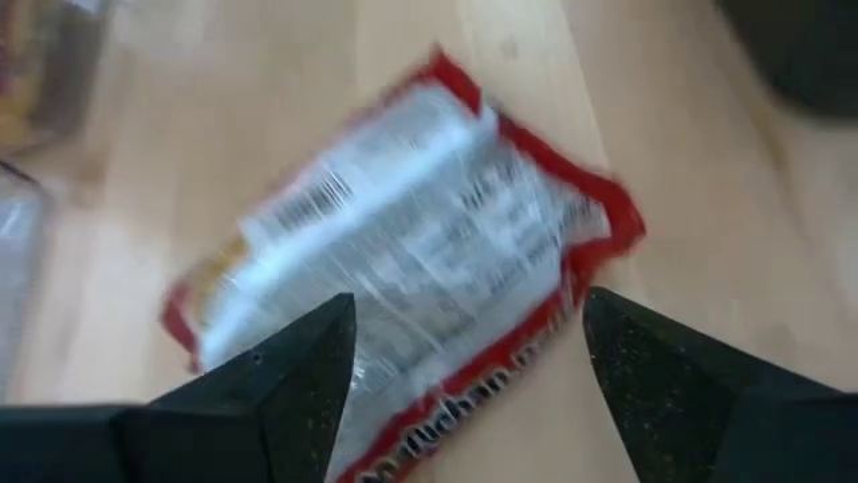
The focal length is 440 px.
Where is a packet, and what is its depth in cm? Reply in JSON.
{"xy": [439, 219], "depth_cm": 13.0}
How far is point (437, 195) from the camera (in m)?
0.13
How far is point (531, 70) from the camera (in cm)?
17.6
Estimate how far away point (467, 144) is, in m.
0.14
